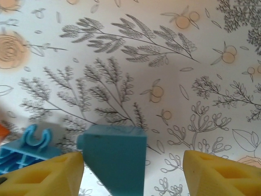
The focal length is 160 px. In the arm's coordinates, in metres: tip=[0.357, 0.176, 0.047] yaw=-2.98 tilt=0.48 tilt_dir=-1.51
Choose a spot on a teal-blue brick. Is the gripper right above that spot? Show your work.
Teal-blue brick: pixel (116, 156)
Going straight down, the gripper lands at: (133, 158)
Offset right in the picture ≈ -0.010 m
Offset up in the picture ≈ 0.002 m
Picture right, in the arm's axes = (cos(yaw), sin(yaw)) = (cos(-2.98), sin(-2.98)) = (-0.987, -0.161)
Picture up, in the arm's axes = (-sin(yaw), cos(yaw)) = (0.161, -0.987)
Move = offset right × picture right + offset up × picture up = -0.010 × (-0.987, -0.161) + 0.002 × (0.161, -0.987) = (0.010, 0.000) m
Goal = tip + move = (0.357, 0.176) + (0.010, 0.000) = (0.367, 0.176) m
Length of the move = √(0.010² + 0.000²) = 0.010 m
Lined up (within 0.02 m)? 0.010 < 0.02, so yes
